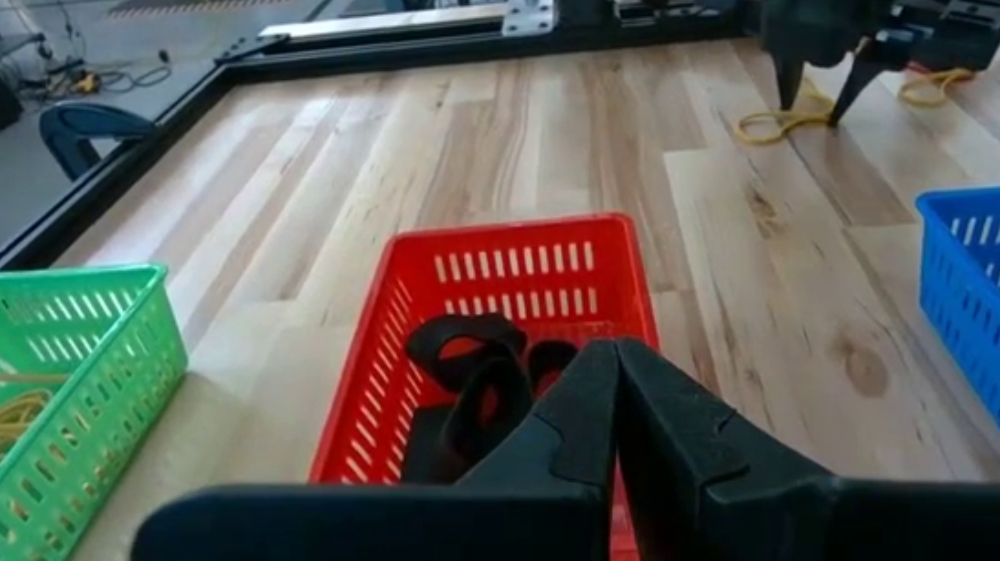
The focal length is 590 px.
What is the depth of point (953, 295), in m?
0.243
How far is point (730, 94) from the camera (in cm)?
47.9
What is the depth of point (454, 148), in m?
0.453
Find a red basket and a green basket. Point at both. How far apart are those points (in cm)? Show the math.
Red basket: pixel (551, 271), depth ≈ 28.2 cm
Green basket: pixel (79, 322), depth ≈ 28.9 cm
Gap across the image ≈ 23.4 cm
Depth gap = 28.9 − 28.2 = 0.7 cm
Total distance = √(gap across the image² + depth gap²) = √(23.4² + 0.7²) = 23.4 cm
